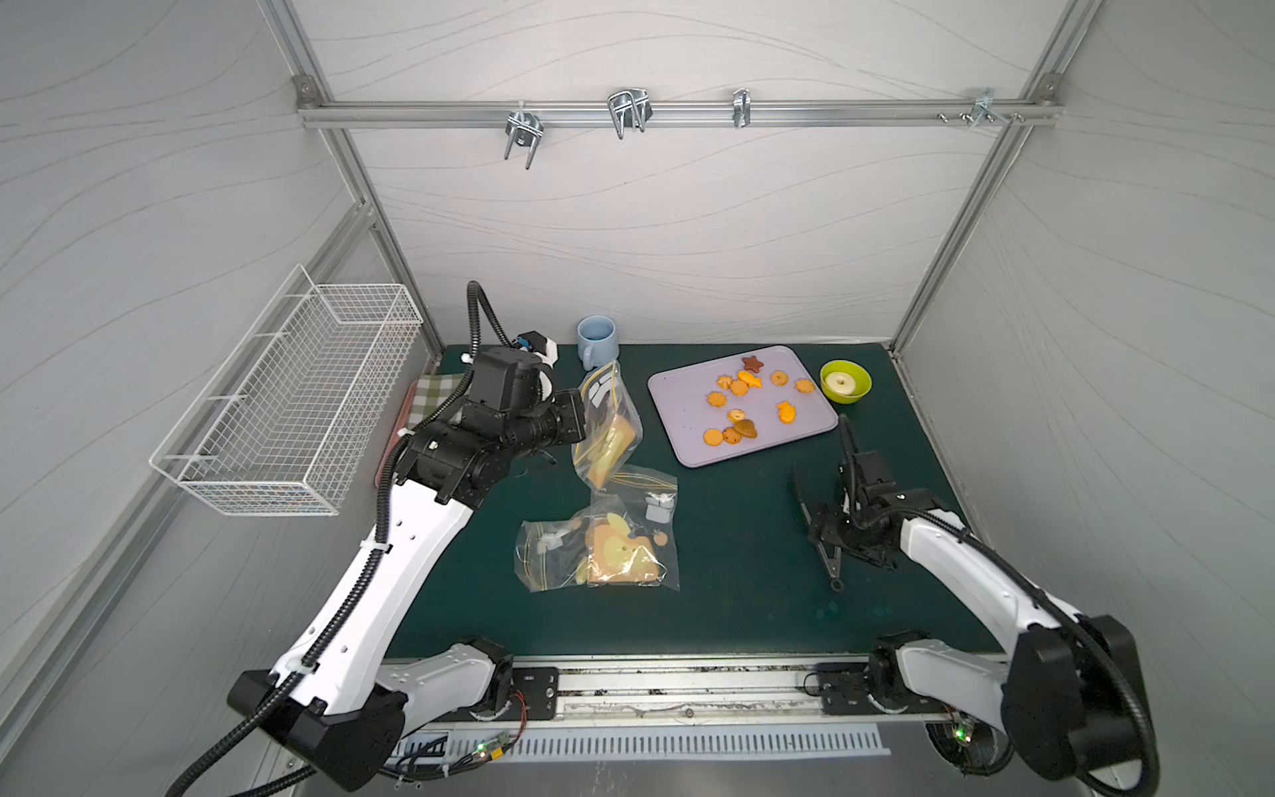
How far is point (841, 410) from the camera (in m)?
1.11
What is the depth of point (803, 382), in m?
1.16
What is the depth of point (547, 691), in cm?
74.9
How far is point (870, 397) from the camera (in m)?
1.09
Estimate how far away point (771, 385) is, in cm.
116.8
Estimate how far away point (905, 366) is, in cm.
127.5
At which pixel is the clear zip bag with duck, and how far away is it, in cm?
(603, 544), 86.1 cm
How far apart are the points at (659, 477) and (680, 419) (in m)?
0.16
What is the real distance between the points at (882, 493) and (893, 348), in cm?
74.1
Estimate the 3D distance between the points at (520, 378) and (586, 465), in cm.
23.5
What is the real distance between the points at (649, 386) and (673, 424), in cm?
12.1
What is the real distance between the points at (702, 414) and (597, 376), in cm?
43.3
